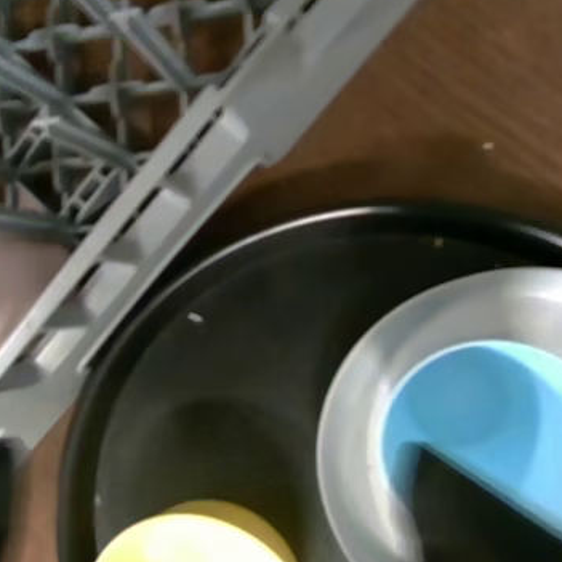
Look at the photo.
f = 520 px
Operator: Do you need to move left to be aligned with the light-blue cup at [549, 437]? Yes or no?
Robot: No
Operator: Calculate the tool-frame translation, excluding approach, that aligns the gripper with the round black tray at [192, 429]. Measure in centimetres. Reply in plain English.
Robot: The sideways and vertical offset from the gripper's axis to the round black tray at [192, 429] is 1 centimetre left and 13 centimetres down.
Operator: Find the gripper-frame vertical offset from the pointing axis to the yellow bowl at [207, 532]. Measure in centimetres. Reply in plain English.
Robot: In the gripper's own frame, the vertical correction needed to align with the yellow bowl at [207, 532] is 15 centimetres down.
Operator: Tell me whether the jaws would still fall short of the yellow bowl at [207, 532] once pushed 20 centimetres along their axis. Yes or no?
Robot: No
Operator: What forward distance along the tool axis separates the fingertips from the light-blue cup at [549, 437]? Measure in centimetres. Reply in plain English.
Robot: Depth-wise, along the approach, the light-blue cup at [549, 437] lies in front of the fingers by 8 centimetres.
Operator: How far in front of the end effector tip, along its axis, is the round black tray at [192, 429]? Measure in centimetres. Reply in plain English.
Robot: The axial distance from the jaws to the round black tray at [192, 429] is 16 centimetres.
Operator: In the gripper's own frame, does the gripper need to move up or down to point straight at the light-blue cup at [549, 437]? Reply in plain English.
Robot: In the end effector's frame, pointing straight at the light-blue cup at [549, 437] requires the gripper to move down.
